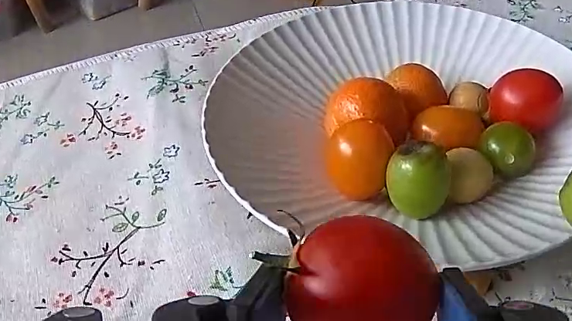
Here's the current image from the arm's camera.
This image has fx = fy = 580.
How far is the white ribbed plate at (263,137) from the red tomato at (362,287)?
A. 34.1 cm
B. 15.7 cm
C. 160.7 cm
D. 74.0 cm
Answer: B
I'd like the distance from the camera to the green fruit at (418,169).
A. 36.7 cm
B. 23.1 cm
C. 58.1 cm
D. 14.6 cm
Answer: B
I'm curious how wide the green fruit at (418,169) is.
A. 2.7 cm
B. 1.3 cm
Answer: A
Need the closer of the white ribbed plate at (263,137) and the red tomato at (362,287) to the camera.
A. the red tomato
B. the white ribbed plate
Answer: A
